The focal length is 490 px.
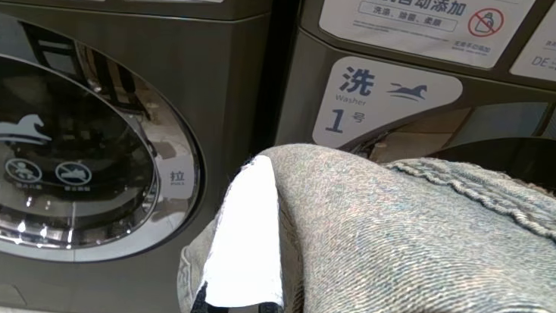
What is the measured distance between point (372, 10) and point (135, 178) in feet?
1.48

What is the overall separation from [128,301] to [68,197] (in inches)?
15.35

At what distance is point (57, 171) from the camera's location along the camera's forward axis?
75.9 centimetres

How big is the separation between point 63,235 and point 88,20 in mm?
482

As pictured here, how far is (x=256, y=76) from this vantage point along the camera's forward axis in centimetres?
65.0

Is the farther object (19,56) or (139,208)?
(139,208)

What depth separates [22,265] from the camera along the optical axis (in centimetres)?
96.5

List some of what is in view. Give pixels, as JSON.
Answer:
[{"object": "denim garment", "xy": [454, 312]}]

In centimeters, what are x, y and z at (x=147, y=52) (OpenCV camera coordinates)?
(-15.3, -12.1, 58.5)

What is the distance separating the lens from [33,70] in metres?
0.61

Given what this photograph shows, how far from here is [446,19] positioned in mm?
513

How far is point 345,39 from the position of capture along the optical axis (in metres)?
0.55

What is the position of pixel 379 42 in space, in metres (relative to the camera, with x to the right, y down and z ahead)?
(0.106, -0.121, 0.542)

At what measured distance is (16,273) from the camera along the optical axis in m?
1.00

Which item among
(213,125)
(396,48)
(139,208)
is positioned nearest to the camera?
(396,48)

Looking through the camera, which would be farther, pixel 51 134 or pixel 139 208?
pixel 139 208

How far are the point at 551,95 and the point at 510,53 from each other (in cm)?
8.4

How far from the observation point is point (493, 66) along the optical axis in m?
0.55
